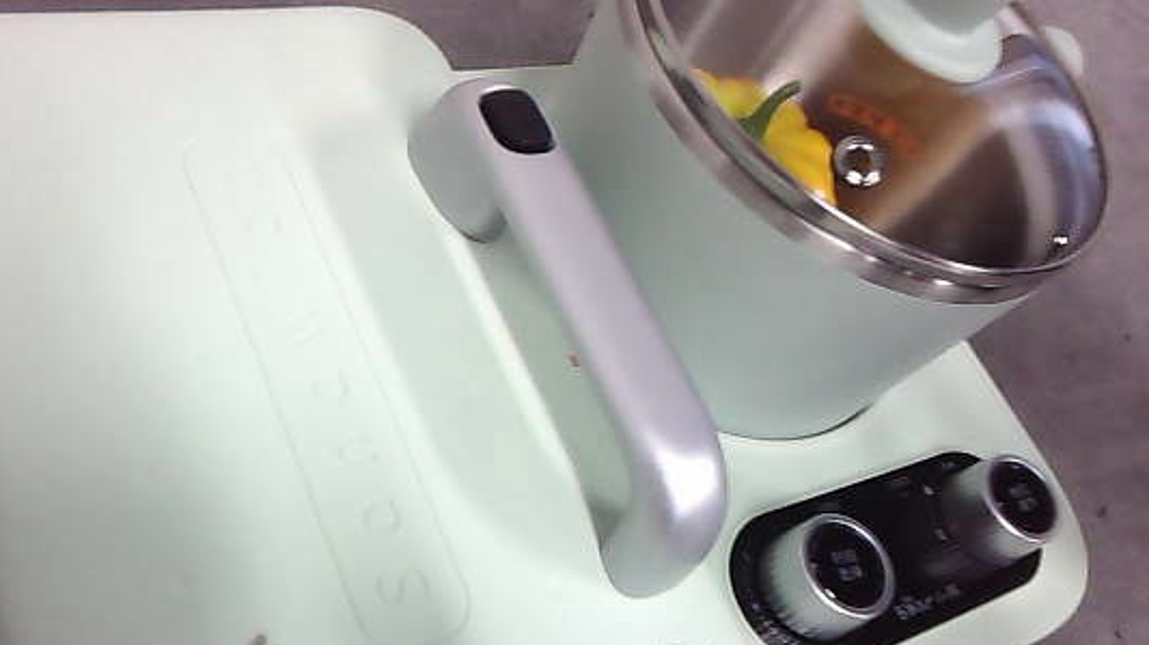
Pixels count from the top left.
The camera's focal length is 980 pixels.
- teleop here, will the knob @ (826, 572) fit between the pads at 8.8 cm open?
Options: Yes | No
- Yes
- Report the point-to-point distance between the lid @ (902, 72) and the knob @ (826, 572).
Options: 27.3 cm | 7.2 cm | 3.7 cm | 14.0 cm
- 14.0 cm
